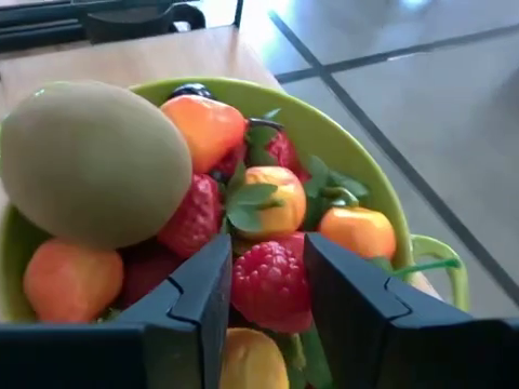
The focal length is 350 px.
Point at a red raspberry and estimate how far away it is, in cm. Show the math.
Position in the image: (269, 283)
Endpoints: (264, 242), (275, 331)
Span in pixels = sqrt((275 - 264)^2 + (331 - 242)^2) = 90 px
Real span: about 2.7 cm
Distance = focal length * real span / span in pixels = 350 * 2.7 / 90 = 10.5 cm
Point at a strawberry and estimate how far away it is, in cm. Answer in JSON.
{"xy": [191, 214], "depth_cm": 12.3}
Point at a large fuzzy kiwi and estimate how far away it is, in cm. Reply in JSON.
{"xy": [92, 162], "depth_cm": 9.3}
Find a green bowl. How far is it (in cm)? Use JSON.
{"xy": [372, 162], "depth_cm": 16.1}
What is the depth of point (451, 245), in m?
1.36
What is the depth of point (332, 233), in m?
0.13
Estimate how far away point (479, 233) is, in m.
1.41
